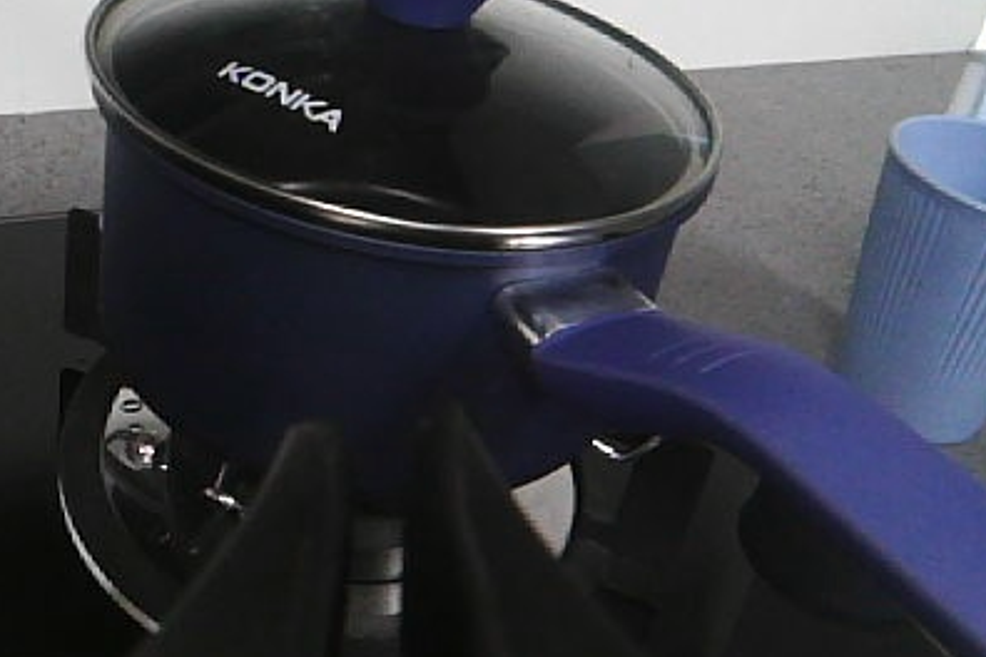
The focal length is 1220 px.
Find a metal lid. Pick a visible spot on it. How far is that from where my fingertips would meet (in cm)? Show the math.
Where the fingertips would meet: pixel (380, 513), depth ~ 11.6 cm
Metal lid: pixel (387, 125), depth ~ 28.0 cm
Forward = object depth - fingertip depth = 28.0 - 11.6 = 16.4 cm
Right of the fingertips ~ 0.1 cm
Down from the fingertips ~ -4.2 cm
Total distance = sqrt(forward**2 + right**2 + down**2) = sqrt(16.4**2 + 0.1**2 + (-4.2)**2) = 16.9 cm
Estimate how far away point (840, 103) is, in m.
0.710
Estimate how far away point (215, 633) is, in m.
0.077
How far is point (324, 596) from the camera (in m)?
0.085
